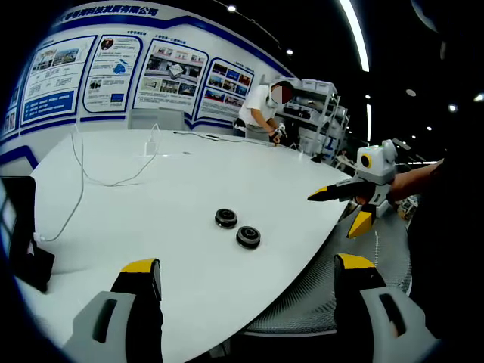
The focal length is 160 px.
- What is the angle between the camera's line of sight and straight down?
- 68 degrees
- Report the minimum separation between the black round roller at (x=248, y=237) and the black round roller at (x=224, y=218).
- 2.1 centimetres
